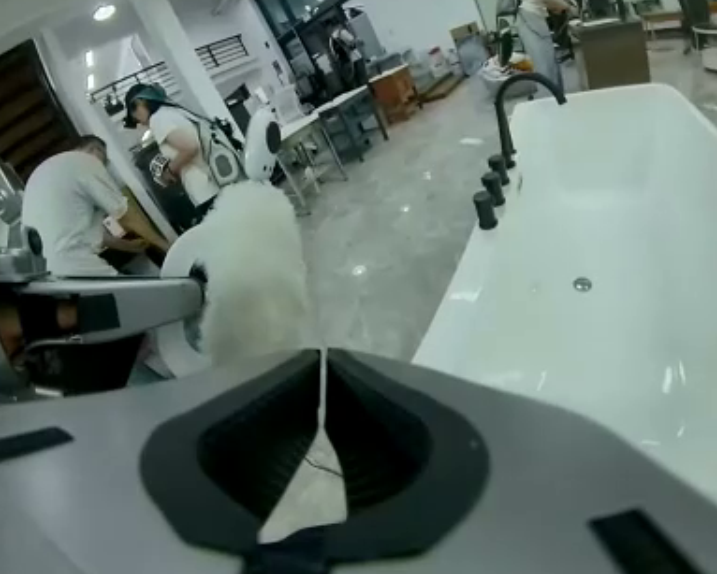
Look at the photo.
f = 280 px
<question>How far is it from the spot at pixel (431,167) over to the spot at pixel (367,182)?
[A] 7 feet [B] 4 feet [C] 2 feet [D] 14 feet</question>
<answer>C</answer>
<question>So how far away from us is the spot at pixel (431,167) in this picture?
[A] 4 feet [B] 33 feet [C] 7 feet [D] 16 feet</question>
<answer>C</answer>
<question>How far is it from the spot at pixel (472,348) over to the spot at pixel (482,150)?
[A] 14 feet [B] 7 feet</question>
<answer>B</answer>
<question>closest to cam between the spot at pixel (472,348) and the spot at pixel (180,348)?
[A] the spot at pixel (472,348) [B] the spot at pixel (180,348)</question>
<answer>B</answer>
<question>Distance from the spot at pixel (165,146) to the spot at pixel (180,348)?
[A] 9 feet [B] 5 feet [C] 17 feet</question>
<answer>B</answer>
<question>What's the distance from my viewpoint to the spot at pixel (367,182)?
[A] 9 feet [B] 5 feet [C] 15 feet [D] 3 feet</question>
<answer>A</answer>
